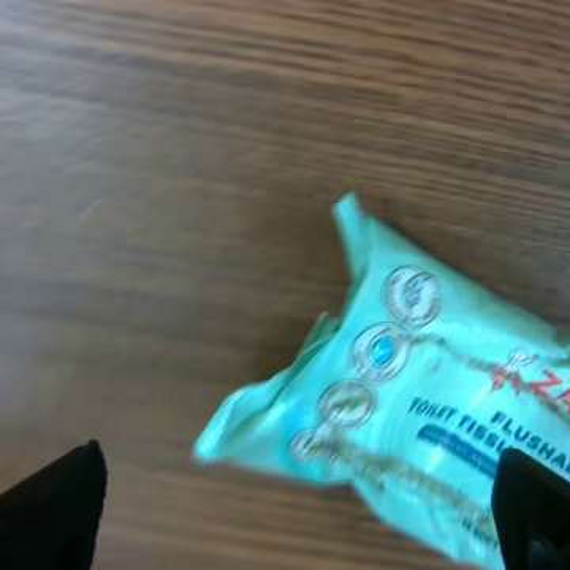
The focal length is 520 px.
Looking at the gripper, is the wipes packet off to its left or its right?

Confirmed: right.

